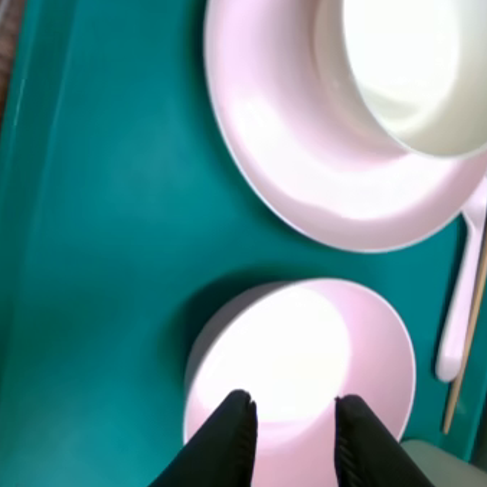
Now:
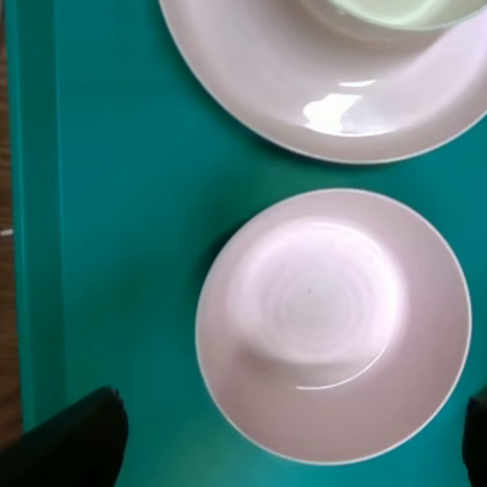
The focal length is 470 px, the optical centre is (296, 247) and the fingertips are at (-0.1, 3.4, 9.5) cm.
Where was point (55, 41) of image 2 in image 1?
[68, 50]
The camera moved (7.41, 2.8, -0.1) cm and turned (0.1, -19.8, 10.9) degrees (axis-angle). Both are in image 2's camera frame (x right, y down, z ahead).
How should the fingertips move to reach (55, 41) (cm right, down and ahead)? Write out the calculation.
In image 1: (68, 50)
Lens distortion: small
Without the rotation = (68, 50) rotated by (-0.1, 19.8, -10.9) degrees = (217, 99)
Parallax in x = 217 - 55 = 162 px
Pixels from centre = 217 - 296 = -79 px
Depth = (focal length * move right - pixels from centre * move ahead) / parallax = (470 * 7.41 - (-79) * (-0.1)) / 162 = (3482.7 - 7.9) / 162 = 3474.8 / 162 = 21.4 cm
Right of the camera ≈ -11.1 cm
Down from the camera ≈ -9.5 cm
From the fingertips = (right, down, depth) - fingertips = (-11.1, -9.5, 21.4) - (-0.1, 3.4, 9.5) = (-11.0, -12.9, 11.9) cm
Would the fingertips close on that exact spot? no
